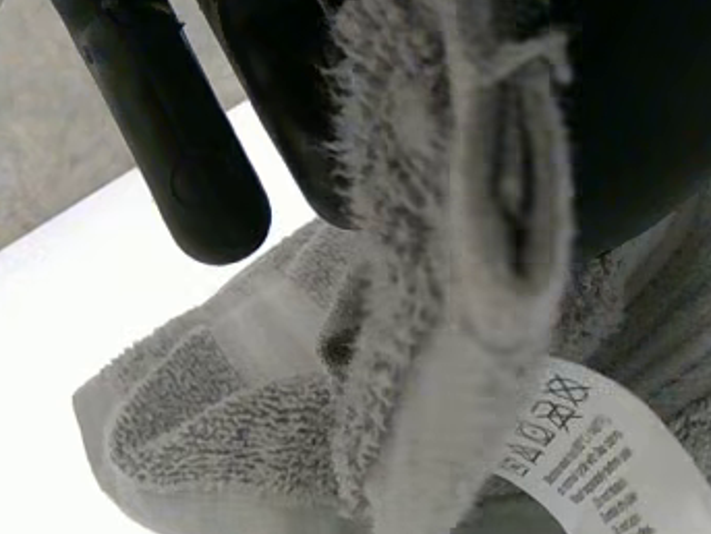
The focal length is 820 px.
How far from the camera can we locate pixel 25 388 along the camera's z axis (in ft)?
1.463

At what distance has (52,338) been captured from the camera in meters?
0.482

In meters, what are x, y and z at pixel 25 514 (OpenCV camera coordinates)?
(-0.134, 0.101, 0.354)

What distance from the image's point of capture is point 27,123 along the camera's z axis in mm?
644

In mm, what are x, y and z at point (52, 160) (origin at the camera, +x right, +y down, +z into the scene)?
(-233, -84, 659)

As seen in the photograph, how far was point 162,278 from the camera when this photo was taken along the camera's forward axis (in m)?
0.479

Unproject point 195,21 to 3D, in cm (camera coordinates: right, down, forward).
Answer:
(-12.3, -19.2, 64.5)

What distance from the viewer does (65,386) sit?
0.427 metres

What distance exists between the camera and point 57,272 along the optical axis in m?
0.569

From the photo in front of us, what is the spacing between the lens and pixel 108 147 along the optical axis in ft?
2.189

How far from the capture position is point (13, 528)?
351mm

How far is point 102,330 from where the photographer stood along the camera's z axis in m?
0.459
